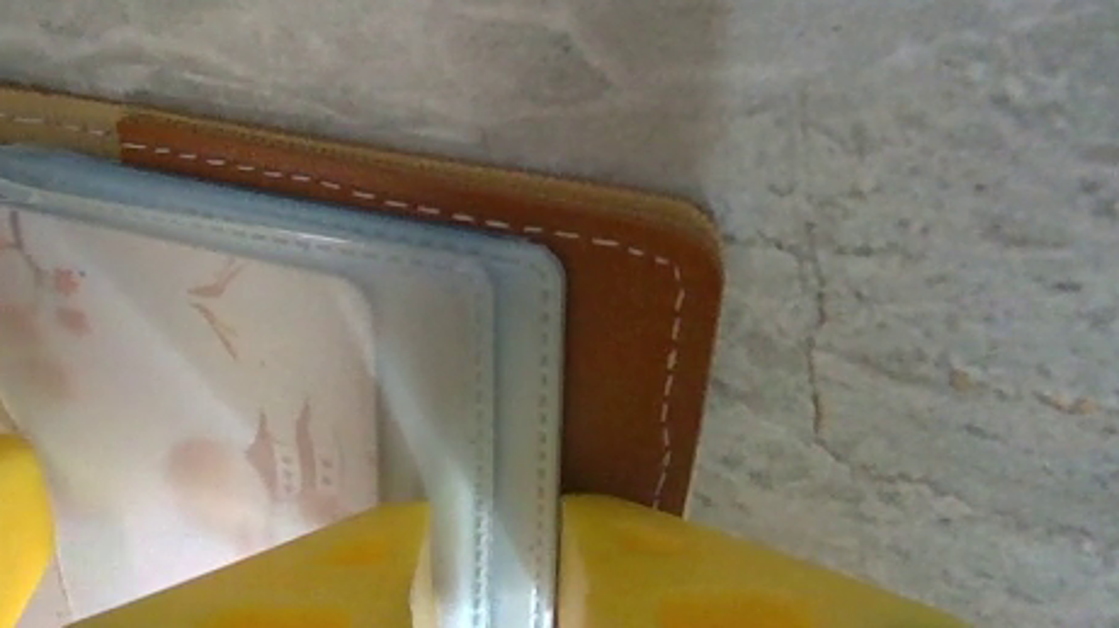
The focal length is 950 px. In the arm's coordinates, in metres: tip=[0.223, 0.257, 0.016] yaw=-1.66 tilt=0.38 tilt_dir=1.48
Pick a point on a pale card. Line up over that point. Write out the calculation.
Pale card: pixel (175, 377)
Going straight down, the gripper lands at: (501, 541)
Error right in the picture ≈ -0.032 m
Error up in the picture ≈ 0.015 m
Picture right, in the arm's axes = (cos(yaw), sin(yaw)) = (cos(-1.66), sin(-1.66)) = (-0.089, -0.996)
Picture up, in the arm's axes = (-sin(yaw), cos(yaw)) = (0.996, -0.089)
Move = error right * picture right + error up * picture up = -0.032 * (-0.089, -0.996) + 0.015 * (0.996, -0.089) = (0.018, 0.031) m
Target = tip + move = (0.223, 0.257) + (0.018, 0.031) = (0.241, 0.288) m
Distance to move = sqrt(0.018^2 + 0.031^2) = 0.036 m
Lined up already (within 0.02 m)? 0.036 >= 0.02, so no
